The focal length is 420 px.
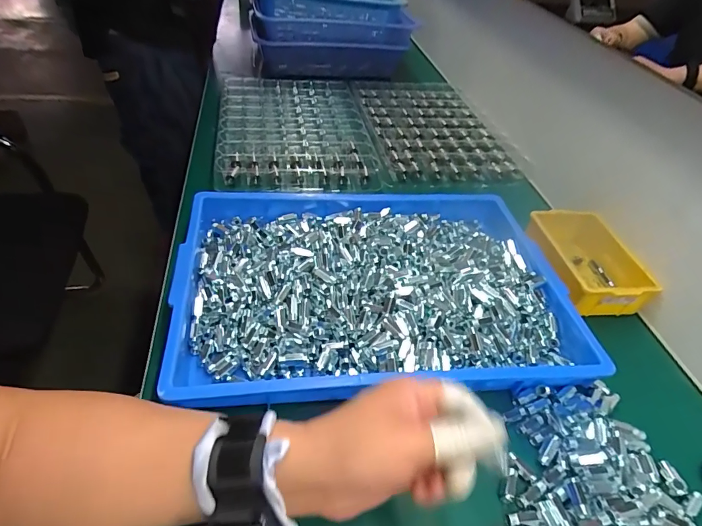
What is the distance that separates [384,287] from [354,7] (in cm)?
76.6

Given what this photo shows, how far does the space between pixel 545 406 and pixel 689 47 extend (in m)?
1.48

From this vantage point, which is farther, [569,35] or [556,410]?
[569,35]

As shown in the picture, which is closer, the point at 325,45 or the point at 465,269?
the point at 465,269

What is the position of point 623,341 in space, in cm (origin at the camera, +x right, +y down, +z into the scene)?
(32.6, 9.5, 51.9)

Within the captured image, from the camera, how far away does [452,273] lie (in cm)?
48.1

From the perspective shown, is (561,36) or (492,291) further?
(561,36)

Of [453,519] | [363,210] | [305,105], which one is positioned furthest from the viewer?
[305,105]

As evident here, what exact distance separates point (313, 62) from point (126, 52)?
39.0cm

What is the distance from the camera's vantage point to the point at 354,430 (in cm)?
26.3

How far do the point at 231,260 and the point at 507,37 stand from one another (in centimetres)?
119.3

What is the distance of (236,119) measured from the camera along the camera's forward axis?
2.436 ft

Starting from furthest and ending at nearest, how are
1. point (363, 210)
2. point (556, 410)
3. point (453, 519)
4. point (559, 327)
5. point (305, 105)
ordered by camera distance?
point (305, 105)
point (363, 210)
point (559, 327)
point (556, 410)
point (453, 519)

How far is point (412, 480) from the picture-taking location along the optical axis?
0.881ft

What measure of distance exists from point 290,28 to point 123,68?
13.86 inches

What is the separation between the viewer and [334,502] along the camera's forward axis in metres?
0.26

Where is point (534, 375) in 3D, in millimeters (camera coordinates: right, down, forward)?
(171, 105, 399)

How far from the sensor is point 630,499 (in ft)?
1.14

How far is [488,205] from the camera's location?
0.61 metres

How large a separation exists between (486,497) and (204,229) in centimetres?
42.2

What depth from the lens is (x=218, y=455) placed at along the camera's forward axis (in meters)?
0.26

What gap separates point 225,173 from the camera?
0.62m

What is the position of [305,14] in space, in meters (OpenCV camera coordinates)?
(-0.099, -0.539, 0.896)
